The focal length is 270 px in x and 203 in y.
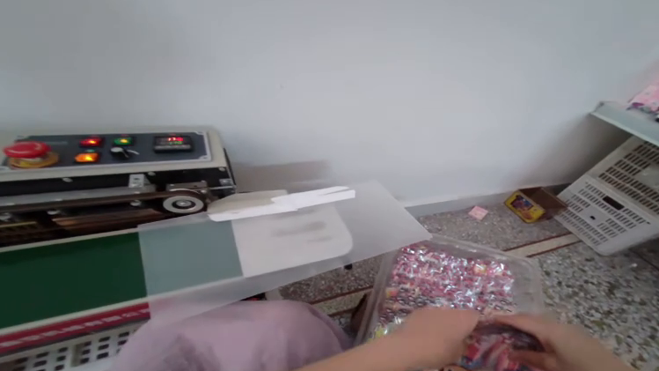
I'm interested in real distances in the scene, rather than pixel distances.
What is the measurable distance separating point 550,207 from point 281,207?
138.6 centimetres

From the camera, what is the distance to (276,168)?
81.4cm

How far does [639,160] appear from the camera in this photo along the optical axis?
2.987 ft

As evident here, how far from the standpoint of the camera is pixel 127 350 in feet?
1.012

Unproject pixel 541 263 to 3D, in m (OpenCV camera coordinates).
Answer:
(0.896, 0.431, 0.978)

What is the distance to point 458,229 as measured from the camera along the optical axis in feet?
3.661

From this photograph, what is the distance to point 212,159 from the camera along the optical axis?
47.9 centimetres

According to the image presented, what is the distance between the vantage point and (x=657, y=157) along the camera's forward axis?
85.4cm

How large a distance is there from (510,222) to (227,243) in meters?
1.267

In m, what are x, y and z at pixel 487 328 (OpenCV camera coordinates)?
(0.194, 0.234, 0.282)

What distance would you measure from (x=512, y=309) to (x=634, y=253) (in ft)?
4.282

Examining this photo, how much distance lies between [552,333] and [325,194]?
418mm

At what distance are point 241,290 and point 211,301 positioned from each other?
0.120 ft

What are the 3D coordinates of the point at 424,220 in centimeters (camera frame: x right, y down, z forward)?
(42.0, 20.0, 115.0)

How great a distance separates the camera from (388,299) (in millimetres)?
507

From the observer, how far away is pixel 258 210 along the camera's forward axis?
1.564 feet

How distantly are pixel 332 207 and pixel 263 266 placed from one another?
6.71 inches

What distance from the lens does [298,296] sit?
2.721 ft
